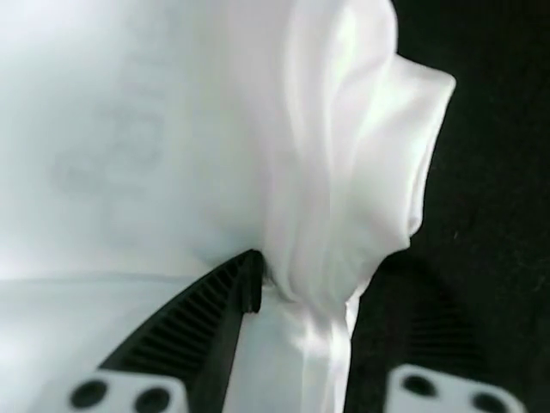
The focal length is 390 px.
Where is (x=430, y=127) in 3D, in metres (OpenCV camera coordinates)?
(0.054, -0.024, 0.133)

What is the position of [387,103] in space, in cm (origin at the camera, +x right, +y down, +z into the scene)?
(4.0, -3.3, 13.5)

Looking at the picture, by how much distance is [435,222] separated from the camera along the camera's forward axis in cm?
13.3

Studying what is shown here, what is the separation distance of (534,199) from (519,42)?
0.168 ft

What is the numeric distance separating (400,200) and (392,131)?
0.024 metres

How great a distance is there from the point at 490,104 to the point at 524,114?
11mm

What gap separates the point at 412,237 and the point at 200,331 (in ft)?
0.260

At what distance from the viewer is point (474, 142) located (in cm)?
12.9

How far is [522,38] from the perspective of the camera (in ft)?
0.415

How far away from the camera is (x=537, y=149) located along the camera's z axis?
0.419 ft

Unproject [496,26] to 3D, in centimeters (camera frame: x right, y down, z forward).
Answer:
(7.3, -5.6, 12.7)

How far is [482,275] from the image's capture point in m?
0.131

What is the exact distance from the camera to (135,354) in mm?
93

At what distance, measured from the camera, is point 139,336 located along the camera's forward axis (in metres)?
0.098

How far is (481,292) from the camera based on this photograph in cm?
13.2

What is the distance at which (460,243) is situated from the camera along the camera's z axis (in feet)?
0.432

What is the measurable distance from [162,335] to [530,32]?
0.145 metres
